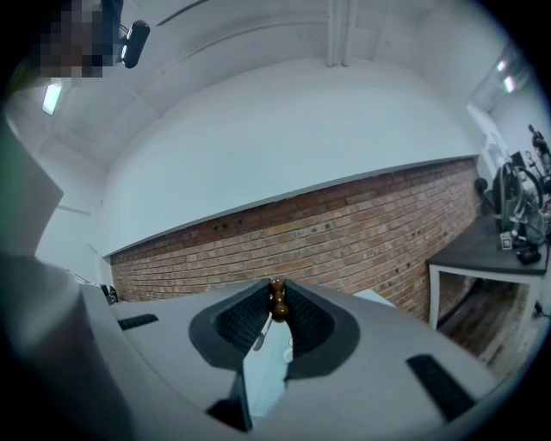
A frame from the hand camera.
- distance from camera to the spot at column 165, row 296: 84.6 centimetres
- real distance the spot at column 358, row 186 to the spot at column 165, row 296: 176.6 centimetres
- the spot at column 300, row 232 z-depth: 76.0 centimetres
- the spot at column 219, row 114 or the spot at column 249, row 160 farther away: the spot at column 219, row 114
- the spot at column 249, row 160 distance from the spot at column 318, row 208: 51.2 centimetres
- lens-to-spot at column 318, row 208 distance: 76.5 centimetres
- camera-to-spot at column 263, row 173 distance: 71.0 centimetres
